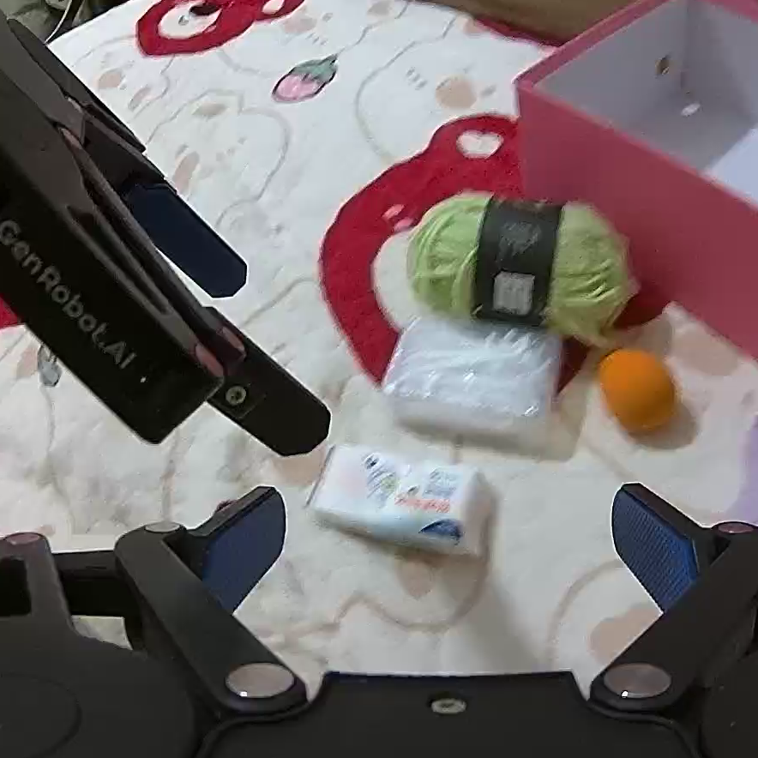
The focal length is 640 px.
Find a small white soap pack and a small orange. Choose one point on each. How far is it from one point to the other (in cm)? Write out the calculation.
Small white soap pack: pixel (437, 507), depth ≈ 30.4 cm
Small orange: pixel (637, 387), depth ≈ 32.1 cm
Gap across the image ≈ 11.8 cm
Depth gap = 32.1 − 30.4 = 1.7 cm
Distance = √(gap across the image² + depth gap²) = √(11.8² + 1.7²) = 11.9 cm
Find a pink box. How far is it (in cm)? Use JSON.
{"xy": [699, 116], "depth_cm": 47.3}
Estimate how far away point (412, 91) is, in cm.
55.1
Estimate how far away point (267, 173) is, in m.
0.505
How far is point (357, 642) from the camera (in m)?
0.281
